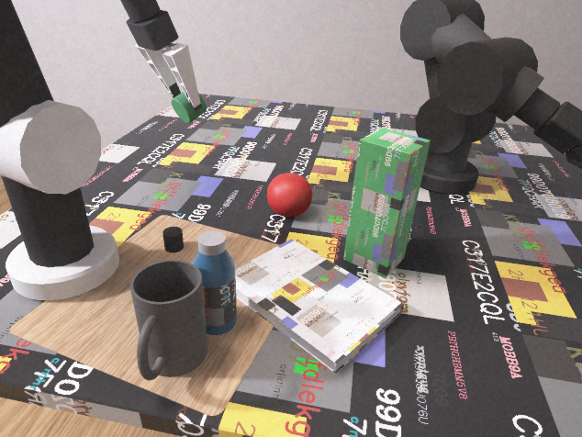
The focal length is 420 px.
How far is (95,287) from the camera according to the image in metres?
0.570

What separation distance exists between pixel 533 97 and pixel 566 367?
1.300 feet

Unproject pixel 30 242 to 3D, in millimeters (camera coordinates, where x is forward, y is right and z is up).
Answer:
(531, -327, -31)

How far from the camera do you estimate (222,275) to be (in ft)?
1.529

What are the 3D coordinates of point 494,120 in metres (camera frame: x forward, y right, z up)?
(0.837, 0.404, 0.194)

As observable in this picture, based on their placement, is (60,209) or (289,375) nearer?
(289,375)

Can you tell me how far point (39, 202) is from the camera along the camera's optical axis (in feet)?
1.643

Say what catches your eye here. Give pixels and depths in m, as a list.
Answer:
- box [384, 199]: 0.562 m
- bottle [217, 282]: 0.466 m
- cylinder [186, 107]: 0.716 m
- cap [173, 240]: 0.633 m

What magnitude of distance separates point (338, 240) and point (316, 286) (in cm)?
14.8

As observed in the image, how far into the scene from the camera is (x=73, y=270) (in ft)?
1.787

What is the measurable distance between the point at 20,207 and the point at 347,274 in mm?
421

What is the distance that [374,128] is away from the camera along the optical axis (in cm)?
119.0

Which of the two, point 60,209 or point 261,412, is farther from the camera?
point 60,209

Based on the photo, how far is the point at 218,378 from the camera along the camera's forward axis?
454 mm

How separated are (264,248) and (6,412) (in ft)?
4.246

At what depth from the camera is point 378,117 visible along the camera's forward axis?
1.272 metres

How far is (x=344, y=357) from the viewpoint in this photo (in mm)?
466

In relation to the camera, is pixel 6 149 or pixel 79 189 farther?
pixel 79 189
